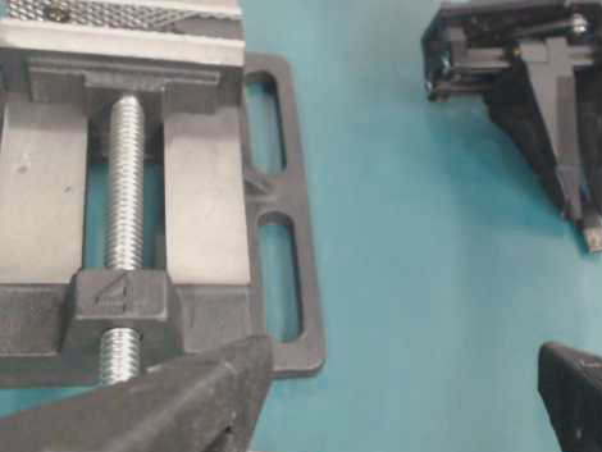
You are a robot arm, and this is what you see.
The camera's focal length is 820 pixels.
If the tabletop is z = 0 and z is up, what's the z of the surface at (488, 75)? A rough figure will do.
3 centimeters
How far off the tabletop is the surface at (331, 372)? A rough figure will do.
0 centimeters
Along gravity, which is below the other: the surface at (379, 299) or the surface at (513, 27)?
the surface at (379, 299)
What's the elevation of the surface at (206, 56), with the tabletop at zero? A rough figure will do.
5 centimeters
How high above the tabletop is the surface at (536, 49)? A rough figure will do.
6 centimeters
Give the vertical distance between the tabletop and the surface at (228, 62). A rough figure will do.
5 centimeters
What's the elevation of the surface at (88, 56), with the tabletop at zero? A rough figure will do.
5 centimeters
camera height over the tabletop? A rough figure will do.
32 centimeters
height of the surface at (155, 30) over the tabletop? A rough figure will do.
5 centimeters
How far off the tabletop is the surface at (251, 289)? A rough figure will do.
2 centimeters
